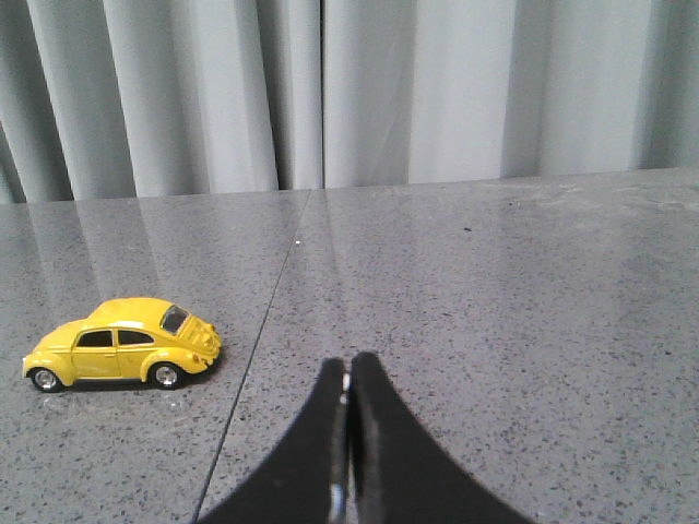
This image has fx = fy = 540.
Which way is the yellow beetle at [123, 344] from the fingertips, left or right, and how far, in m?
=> Should be 0.125 m left.
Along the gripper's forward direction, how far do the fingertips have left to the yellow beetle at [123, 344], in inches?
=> Approx. 6.3 in.
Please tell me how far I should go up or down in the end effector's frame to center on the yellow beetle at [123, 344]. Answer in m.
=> Move the gripper 0.081 m down.
